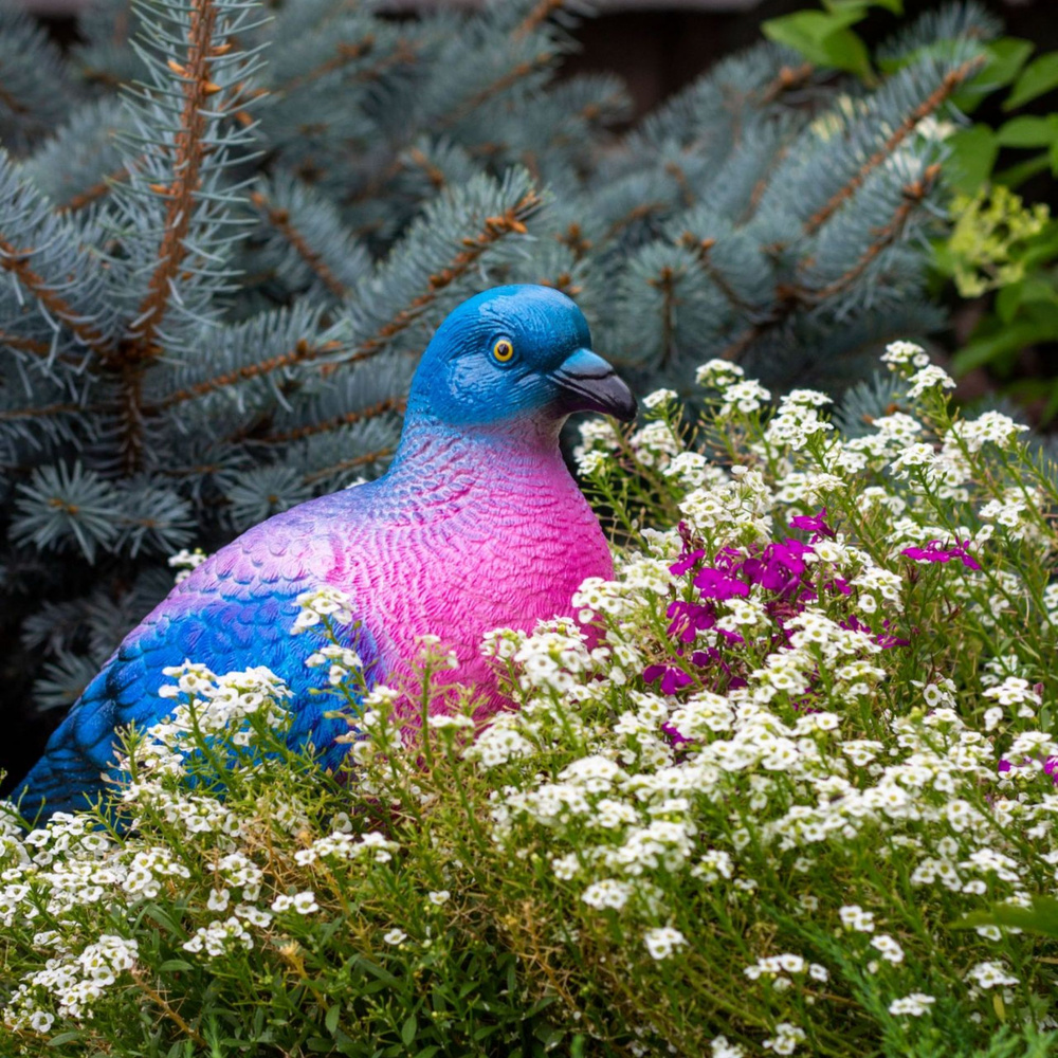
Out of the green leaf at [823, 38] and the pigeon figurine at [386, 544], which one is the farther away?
That would be the green leaf.

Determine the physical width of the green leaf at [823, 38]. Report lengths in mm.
Roughly 30 mm.

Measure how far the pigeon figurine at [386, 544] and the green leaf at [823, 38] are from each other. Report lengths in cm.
roughly 52.2 cm

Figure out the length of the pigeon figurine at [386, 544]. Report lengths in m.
0.256 m, roughly.

